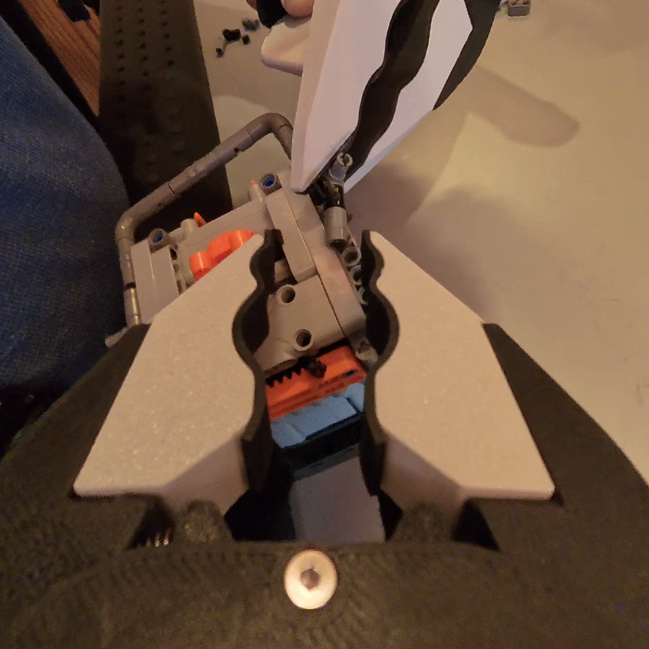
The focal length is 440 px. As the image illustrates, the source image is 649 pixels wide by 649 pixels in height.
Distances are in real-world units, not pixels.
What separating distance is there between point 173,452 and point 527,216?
23.8 centimetres

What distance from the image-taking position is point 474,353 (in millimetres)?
88

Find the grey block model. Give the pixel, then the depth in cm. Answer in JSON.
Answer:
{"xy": [303, 297], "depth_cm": 13.9}

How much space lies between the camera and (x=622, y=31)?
0.276 metres

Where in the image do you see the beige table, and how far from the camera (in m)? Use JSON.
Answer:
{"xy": [642, 264], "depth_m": 0.222}

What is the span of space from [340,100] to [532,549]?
0.125 metres

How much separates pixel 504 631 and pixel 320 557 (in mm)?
20

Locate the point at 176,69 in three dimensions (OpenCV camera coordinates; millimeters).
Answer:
(-130, -224, 356)

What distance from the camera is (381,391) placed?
8.0 cm

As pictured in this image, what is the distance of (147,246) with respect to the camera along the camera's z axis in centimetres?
16.2

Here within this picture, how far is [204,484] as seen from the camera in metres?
0.069

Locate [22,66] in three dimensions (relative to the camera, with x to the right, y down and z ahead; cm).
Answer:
(-12.2, -10.5, 16.2)

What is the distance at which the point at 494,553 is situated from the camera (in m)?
0.056

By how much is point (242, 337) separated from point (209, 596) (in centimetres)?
5.0

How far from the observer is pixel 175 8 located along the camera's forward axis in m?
0.397

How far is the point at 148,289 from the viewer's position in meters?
0.154
